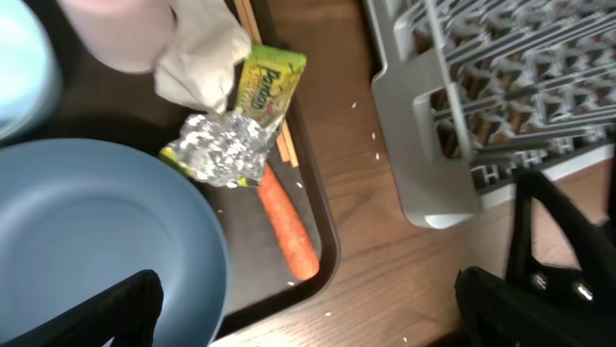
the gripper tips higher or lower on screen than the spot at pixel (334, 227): Lower
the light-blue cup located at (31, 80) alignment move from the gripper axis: Left: 21.5 cm, up: 3.2 cm
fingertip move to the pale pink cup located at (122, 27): Left: 12.5 cm, up: 6.9 cm, forward: 15.8 cm
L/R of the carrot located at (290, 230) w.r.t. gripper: Left
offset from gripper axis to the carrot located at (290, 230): Left: 1.8 cm, down: 9.4 cm
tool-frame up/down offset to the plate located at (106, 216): Down: 7.0 cm
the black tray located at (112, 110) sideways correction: Left: 16.6 cm
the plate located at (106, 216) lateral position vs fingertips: Left: 16.6 cm
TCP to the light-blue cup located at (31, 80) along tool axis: 17.5 cm
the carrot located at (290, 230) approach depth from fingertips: 15.6 cm
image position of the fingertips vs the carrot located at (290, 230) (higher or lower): Lower
